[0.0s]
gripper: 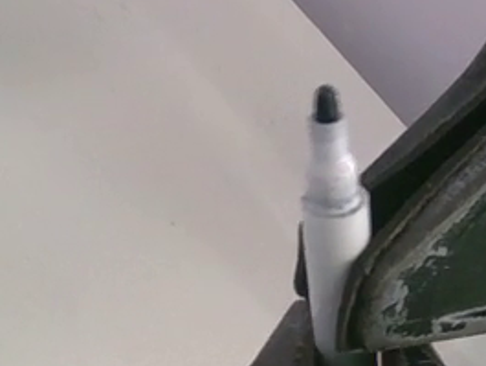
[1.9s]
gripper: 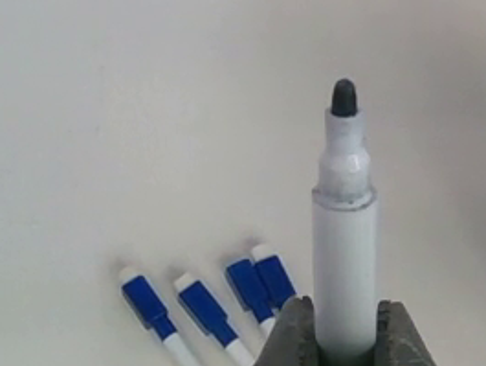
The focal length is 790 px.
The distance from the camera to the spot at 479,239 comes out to 42.9 centimeters.
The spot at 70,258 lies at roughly 40.4 centimeters from the camera.
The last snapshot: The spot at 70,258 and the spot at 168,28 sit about 15.3 centimeters from each other.
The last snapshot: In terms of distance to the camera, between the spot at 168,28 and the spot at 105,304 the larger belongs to the spot at 168,28.
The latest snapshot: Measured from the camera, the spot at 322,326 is 11.3 centimeters away.
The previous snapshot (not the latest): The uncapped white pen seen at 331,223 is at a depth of 10.6 centimeters.
